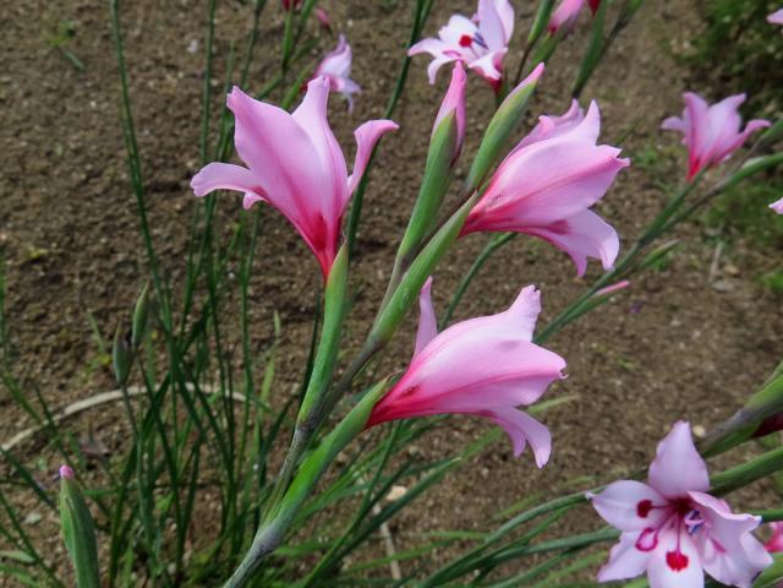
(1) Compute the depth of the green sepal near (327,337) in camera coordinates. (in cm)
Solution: 26.0 cm
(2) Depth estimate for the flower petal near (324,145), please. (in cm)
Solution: 27.7 cm
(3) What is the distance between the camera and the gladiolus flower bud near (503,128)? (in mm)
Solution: 270 mm
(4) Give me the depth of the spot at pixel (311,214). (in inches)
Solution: 11.1 in
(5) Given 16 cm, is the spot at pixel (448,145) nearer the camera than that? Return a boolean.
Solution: false
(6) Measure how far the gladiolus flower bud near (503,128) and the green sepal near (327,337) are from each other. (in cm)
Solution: 6.9 cm
